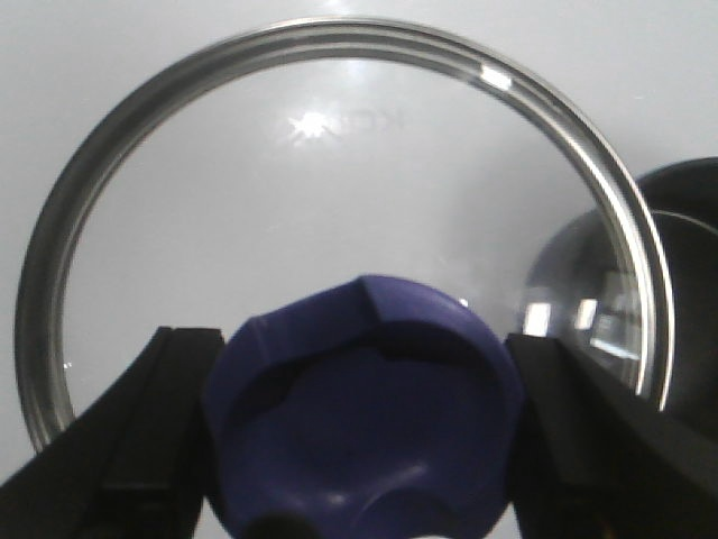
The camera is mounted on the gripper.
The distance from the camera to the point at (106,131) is 15 cm.
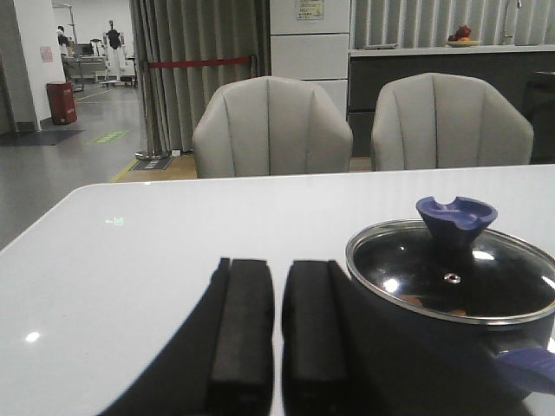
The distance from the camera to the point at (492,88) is 132 cm.
